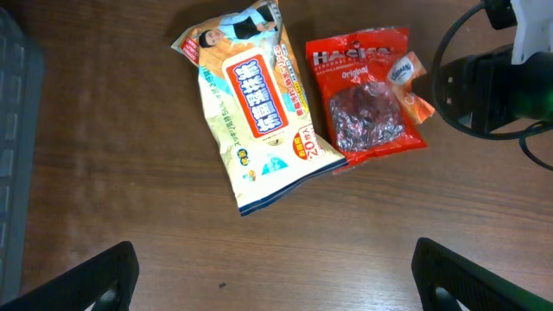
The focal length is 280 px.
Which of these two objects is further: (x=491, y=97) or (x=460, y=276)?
(x=491, y=97)

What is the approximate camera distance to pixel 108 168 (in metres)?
0.33

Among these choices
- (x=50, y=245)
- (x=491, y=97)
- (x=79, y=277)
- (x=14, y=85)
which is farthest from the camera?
(x=50, y=245)

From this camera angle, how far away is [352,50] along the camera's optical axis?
328 mm

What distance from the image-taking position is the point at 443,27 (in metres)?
0.37

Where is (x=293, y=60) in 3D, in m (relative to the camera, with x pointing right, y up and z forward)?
(0.018, 0.106, 0.308)

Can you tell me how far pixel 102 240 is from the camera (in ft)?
1.08

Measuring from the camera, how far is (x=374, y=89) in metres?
0.31

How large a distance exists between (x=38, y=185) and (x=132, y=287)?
0.32 meters

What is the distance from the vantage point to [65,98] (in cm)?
32.6

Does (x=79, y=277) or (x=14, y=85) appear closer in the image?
(x=79, y=277)

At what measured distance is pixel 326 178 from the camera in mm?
353

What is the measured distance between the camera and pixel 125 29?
1.093 ft

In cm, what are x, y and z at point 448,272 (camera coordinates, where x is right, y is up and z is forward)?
(4.7, -3.2, 7.6)

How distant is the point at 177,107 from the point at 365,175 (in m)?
0.25

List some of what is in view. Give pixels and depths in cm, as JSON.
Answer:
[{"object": "red candy bag", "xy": [367, 95], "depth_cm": 31.5}, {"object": "yellow wet-wipe pack", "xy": [259, 112], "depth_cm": 31.6}]

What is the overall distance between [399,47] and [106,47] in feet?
1.13

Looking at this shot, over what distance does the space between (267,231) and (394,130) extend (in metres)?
0.19
